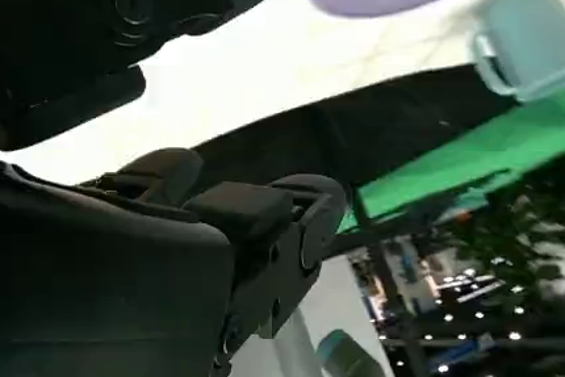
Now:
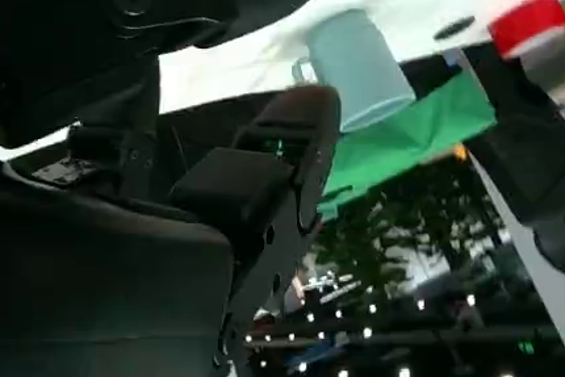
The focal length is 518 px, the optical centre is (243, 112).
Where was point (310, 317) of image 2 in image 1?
[448, 317]
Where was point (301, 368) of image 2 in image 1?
[442, 370]
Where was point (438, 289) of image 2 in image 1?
out of view
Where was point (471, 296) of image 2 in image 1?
out of view
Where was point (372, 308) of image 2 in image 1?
[519, 310]
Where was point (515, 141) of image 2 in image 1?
out of view
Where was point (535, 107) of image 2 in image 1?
out of view
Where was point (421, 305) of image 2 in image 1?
out of view
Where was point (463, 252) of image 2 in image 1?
out of view
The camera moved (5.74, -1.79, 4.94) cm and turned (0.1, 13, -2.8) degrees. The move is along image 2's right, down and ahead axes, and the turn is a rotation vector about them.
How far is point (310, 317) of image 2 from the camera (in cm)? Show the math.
In image 1: (448, 317)
Lens distortion: small
With the camera's turn undone = (448, 317) rotated by (-0.1, -13, 2.8) degrees = (312, 313)
Shift in y = 313 - 317 = -4 px, too small to triangulate
Estimated depth ~ 495.9 cm
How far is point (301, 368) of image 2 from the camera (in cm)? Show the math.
In image 1: (442, 370)
Lens distortion: small
With the camera's turn undone = (442, 370) rotated by (-0.1, -13, 2.8) degrees = (304, 363)
Shift in y = 363 - 368 = -5 px, too small to triangulate
Estimated depth ~ 503.8 cm
